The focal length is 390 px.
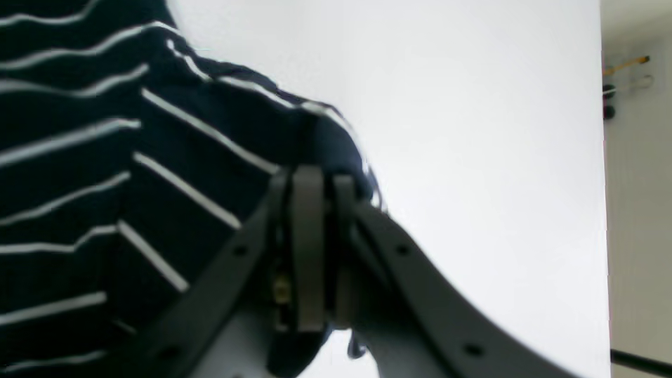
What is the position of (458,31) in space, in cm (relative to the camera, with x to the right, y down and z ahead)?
(10.3, -13.2, 33.8)

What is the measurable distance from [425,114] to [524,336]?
216mm

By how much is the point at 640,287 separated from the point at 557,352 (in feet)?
4.20

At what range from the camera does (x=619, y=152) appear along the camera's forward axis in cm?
138.7

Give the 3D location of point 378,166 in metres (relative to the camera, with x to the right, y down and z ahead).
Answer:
(0.032, -0.016, 0.296)

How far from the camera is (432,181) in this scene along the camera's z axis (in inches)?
12.42

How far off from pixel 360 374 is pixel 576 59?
364 millimetres

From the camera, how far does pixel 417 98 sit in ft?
1.04

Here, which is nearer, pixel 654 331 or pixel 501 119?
pixel 501 119

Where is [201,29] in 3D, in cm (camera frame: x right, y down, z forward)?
(-8.7, -10.2, 25.1)

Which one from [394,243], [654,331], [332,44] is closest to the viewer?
[394,243]

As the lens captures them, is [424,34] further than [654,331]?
No

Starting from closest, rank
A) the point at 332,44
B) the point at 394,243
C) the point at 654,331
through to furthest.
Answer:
the point at 394,243, the point at 332,44, the point at 654,331

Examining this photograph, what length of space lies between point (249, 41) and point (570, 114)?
31.3 centimetres

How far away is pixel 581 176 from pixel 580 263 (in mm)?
85

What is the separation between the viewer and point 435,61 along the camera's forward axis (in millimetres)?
326

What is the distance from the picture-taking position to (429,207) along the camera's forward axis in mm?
312

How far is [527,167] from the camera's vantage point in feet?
1.18

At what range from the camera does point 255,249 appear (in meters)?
0.08

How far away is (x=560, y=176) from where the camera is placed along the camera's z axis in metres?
0.38

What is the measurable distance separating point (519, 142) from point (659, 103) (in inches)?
51.55

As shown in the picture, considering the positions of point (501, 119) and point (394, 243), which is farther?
point (501, 119)

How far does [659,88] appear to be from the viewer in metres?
1.29
